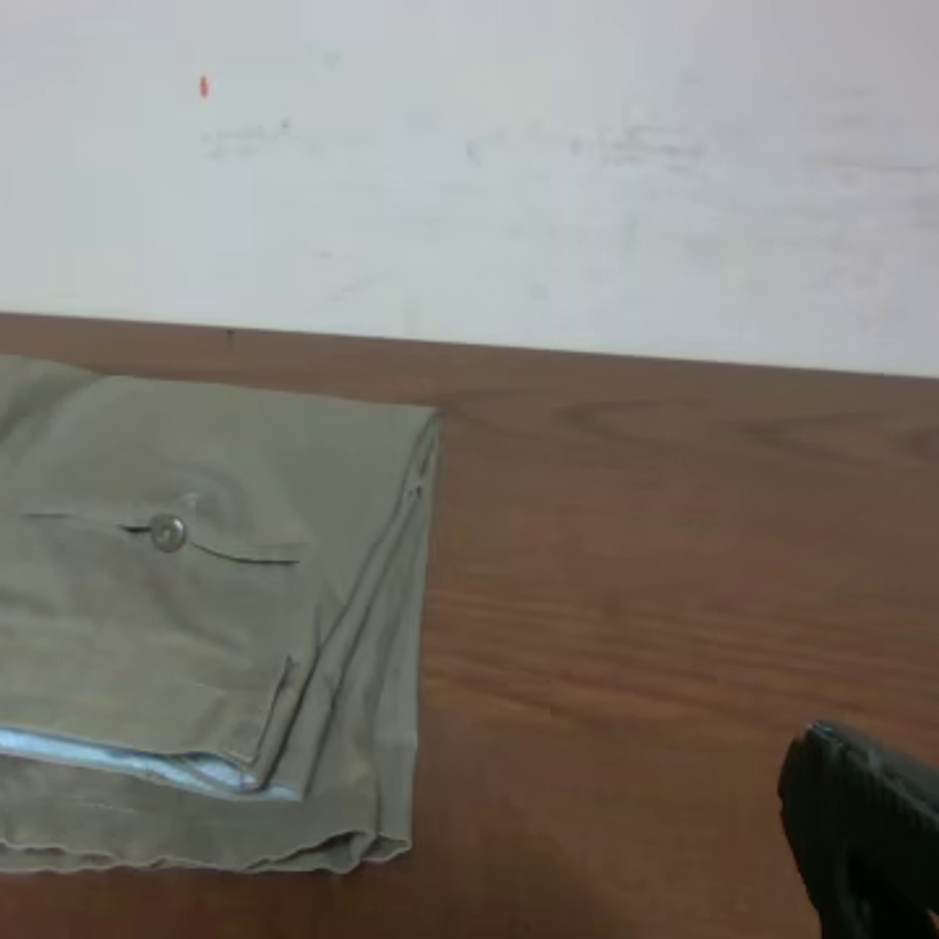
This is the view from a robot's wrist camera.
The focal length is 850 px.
Prompt: How far ahead of your fingertips is the khaki trousers near (113, 588), counting only the way the gripper faces? Report lengths in cm.
Response: 20.7 cm

Prompt: How far forward of the tool tip is the button near (168, 533), along the tool axis? Report lengths in cm.
Response: 24.6 cm

Prompt: Should the jaws be shifted right to match up with the button near (168, 533)? True or false?
Response: false

Prompt: How far left or right of the fingertips is the khaki trousers near (113, 588)? Report lengths in cm.
Response: left: 10.9 cm

